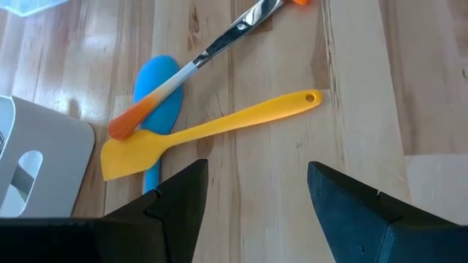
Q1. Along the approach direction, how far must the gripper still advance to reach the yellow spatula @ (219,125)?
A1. 9.7 cm along the approach axis.

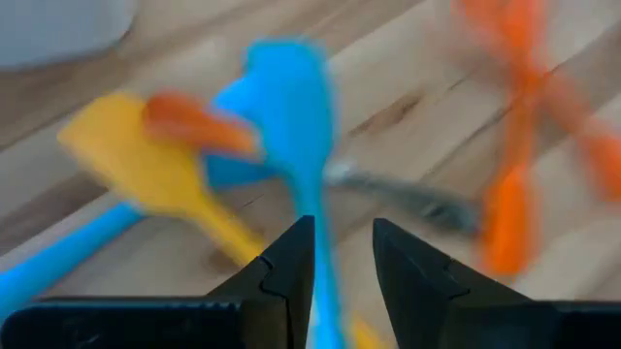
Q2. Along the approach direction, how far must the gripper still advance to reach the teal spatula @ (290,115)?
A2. 5.6 cm along the approach axis.

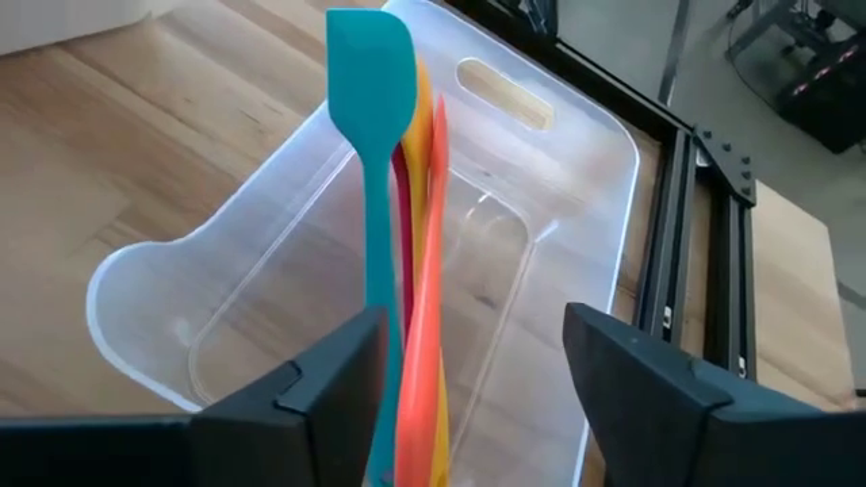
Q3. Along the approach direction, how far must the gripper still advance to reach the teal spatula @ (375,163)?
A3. 8.4 cm along the approach axis.

